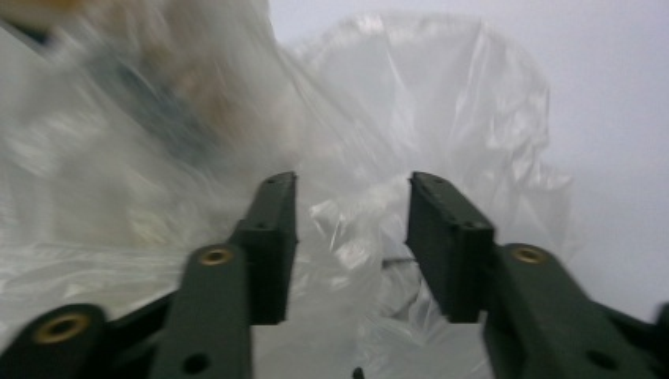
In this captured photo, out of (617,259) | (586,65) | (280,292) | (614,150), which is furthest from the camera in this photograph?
(586,65)

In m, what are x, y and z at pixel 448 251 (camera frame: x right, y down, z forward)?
(0.026, 0.014, 0.076)

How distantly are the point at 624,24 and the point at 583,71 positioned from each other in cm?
4.5

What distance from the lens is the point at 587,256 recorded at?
0.391 feet

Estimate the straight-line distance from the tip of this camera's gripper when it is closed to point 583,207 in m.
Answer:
0.088

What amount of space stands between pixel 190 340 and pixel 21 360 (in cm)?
2.3

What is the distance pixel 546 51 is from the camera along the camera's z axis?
0.618ft

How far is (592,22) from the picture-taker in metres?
0.192

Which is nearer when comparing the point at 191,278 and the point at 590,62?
the point at 191,278

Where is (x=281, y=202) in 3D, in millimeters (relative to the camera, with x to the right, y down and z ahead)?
(-13, 4, 87)

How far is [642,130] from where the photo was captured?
14.3 centimetres

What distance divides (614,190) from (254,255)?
138 millimetres

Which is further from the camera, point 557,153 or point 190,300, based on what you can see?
point 557,153

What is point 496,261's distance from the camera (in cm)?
7.1

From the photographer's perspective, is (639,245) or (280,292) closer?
(280,292)

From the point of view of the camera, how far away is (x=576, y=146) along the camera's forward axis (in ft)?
0.482

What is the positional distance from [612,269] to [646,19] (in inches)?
6.04

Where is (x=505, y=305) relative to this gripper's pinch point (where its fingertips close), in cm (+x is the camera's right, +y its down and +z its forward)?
(2.3, 1.5, -5.0)

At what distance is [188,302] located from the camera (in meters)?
0.057

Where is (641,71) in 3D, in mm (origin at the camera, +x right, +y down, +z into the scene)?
(146, -56, 162)

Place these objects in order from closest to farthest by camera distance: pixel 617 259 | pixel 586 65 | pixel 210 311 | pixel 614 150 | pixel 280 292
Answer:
pixel 210 311, pixel 280 292, pixel 617 259, pixel 614 150, pixel 586 65

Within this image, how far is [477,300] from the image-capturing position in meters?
0.075

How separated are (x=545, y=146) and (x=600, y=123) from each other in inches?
1.03

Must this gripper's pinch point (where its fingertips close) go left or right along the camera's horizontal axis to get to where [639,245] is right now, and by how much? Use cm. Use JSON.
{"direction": "right", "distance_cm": 9.6}

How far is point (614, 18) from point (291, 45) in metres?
0.210

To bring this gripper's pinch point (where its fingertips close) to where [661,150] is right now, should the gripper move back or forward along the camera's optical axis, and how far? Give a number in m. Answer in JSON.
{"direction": "forward", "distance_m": 0.023}

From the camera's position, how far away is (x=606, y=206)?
12.8cm
